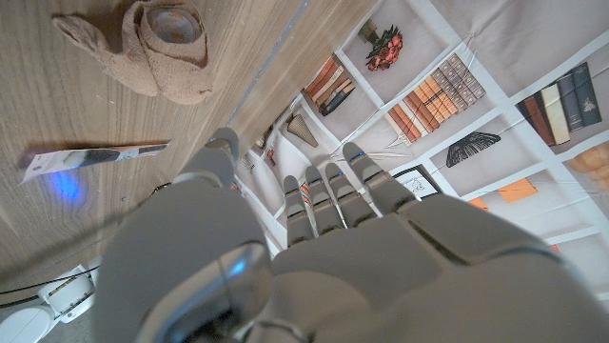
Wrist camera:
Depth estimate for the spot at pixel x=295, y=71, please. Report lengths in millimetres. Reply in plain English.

From the lens, the spot at pixel x=295, y=71 is about 526 millimetres away.

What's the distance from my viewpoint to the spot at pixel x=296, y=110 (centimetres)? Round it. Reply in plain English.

The spot at pixel x=296, y=110 is at a depth of 71 centimetres.

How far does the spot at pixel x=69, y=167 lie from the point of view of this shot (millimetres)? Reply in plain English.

The camera sees the spot at pixel x=69, y=167 at a depth of 269 millimetres.

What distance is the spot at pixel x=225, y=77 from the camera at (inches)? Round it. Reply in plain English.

From the viewpoint of this photo, the spot at pixel x=225, y=77 is 14 inches away.

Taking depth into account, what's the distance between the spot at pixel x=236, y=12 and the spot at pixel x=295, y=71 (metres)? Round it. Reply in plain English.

The segment joining the spot at pixel x=236, y=12 and the spot at pixel x=295, y=71 has a length of 0.28 metres.

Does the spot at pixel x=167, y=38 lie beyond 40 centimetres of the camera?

no

